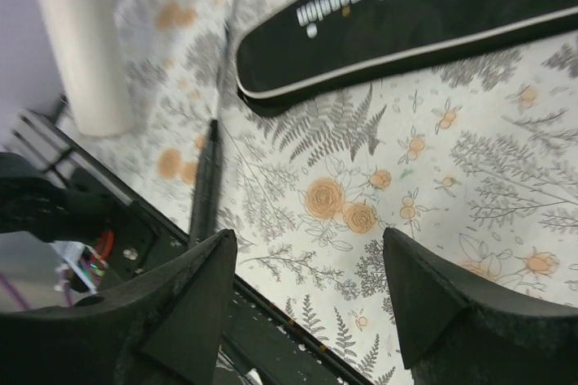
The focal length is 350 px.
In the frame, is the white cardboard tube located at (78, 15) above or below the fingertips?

above

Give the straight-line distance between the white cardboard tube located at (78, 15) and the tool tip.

36.7 cm

